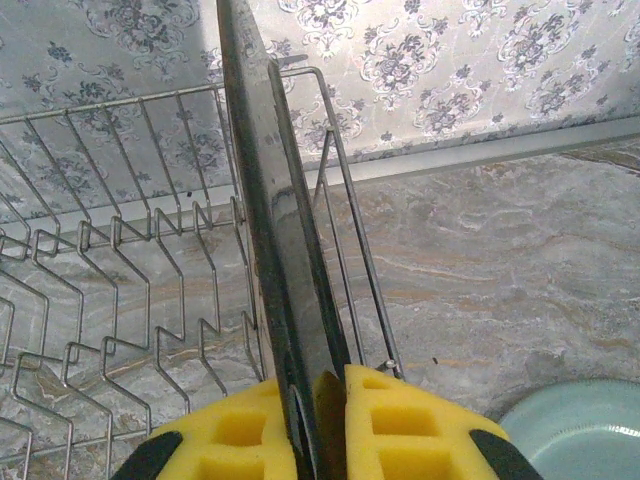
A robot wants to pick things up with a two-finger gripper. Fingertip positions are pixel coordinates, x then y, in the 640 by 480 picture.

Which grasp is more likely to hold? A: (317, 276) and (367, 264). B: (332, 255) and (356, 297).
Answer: A

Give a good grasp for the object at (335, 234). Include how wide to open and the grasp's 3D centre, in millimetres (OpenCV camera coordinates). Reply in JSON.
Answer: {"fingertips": [[327, 261], [355, 258]], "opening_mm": 24, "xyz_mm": [17, 16, 331]}

